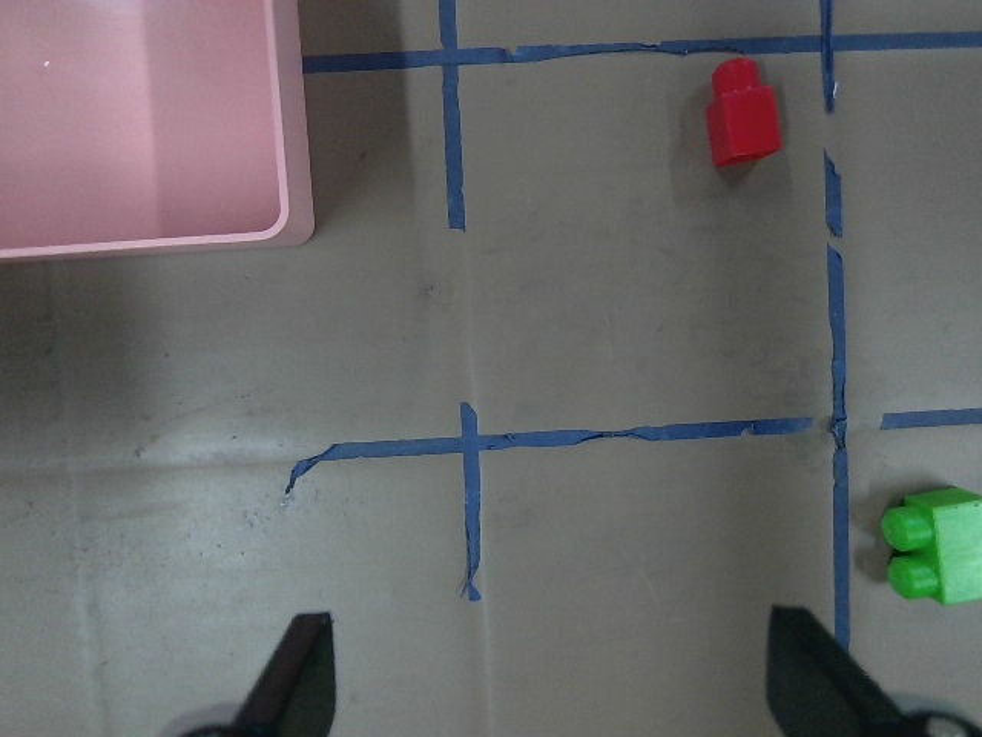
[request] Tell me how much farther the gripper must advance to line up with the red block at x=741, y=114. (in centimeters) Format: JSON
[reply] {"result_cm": 27.0}
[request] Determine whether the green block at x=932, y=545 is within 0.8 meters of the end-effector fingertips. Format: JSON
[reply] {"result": true}
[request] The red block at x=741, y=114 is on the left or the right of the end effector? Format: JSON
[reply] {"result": "right"}
